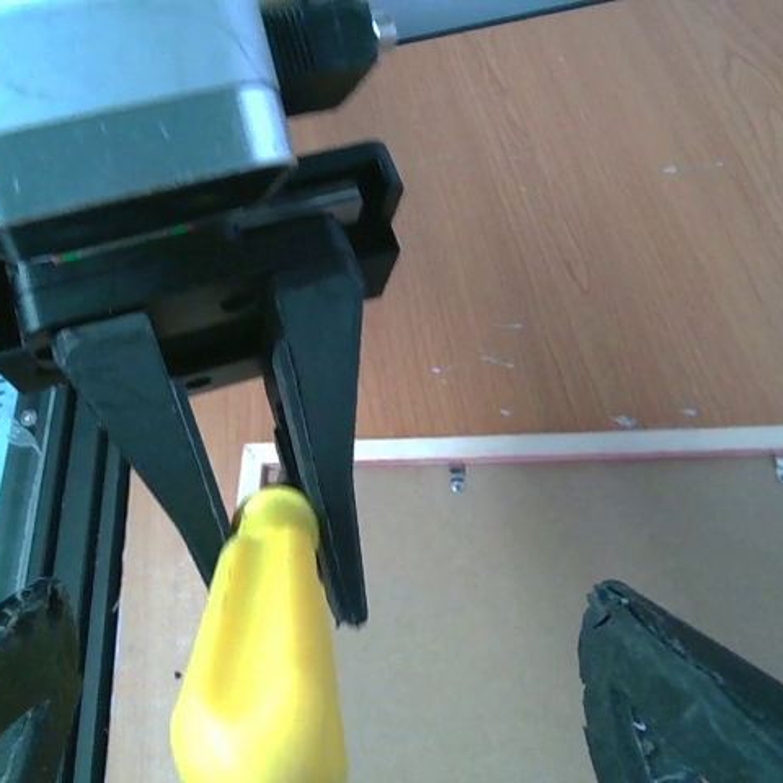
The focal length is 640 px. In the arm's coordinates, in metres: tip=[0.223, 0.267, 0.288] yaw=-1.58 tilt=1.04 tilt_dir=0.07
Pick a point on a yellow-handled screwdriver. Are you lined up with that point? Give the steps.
Yellow-handled screwdriver: pixel (258, 718)
Going straight down, the gripper lands at: (327, 605)
Offset right in the picture ≈ -0.002 m
Offset up in the picture ≈ -0.018 m
Picture right, in the arm's axes = (cos(yaw), sin(yaw)) = (cos(-1.58), sin(-1.58)) = (-0.009, -1.000)
Picture up, in the arm's axes = (-sin(yaw), cos(yaw)) = (1.000, -0.009)
Move = offset right × picture right + offset up × picture up = -0.002 × (-0.009, -1.000) + (-0.018) × (1.000, -0.009) = (-0.018, 0.002) m
Target = tip + move = (0.223, 0.267) + (-0.018, 0.002) = (0.205, 0.269) m
Length of the move = √((-0.018)² + 0.002²) = 0.018 m
Lined up (within 0.02 m)? 0.018 < 0.02, so yes
